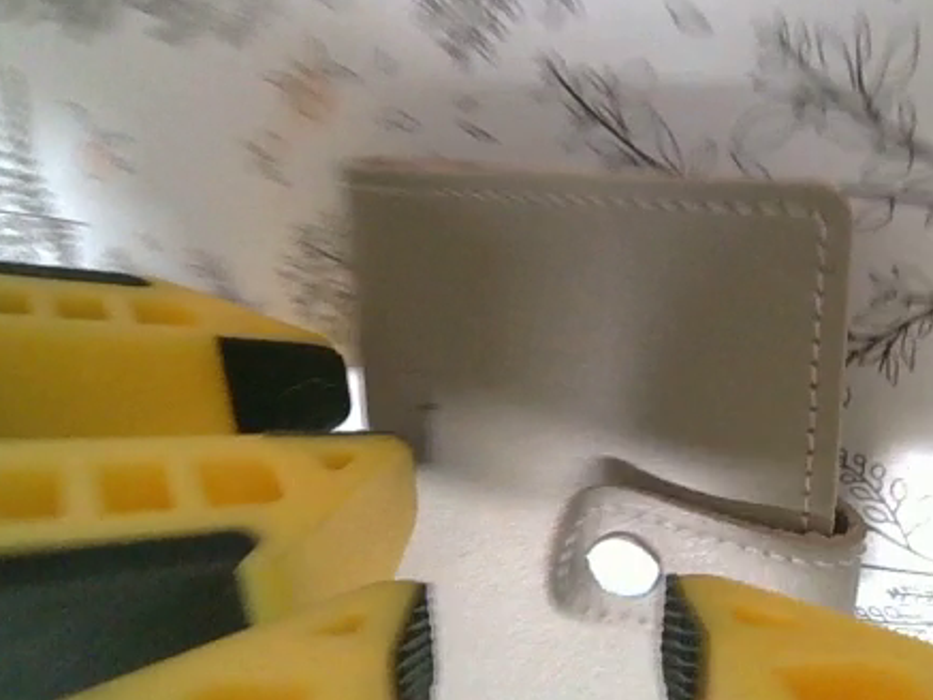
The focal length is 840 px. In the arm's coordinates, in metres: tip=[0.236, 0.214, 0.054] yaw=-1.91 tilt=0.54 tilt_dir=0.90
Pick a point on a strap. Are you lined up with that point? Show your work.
Strap: at (630, 528)
Where the gripper would land: (633, 516)
Offset right in the picture ≈ -0.001 m
Offset up in the picture ≈ -0.001 m
Picture right, in the arm's axes = (cos(yaw), sin(yaw)) = (cos(-1.91), sin(-1.91)) = (-0.333, -0.943)
Picture up, in the arm's axes = (-sin(yaw), cos(yaw)) = (0.943, -0.333)
Move = offset right × picture right + offset up × picture up = -0.001 × (-0.333, -0.943) + (-0.001) × (0.943, -0.333) = (-0.001, 0.001) m
Target = tip + move = (0.236, 0.214) + (-0.001, 0.001) = (0.235, 0.215) m
Distance to move = √((-0.001)² + 0.001²) = 0.001 m
Lined up (within 0.02 m)? 0.001 < 0.02, so yes
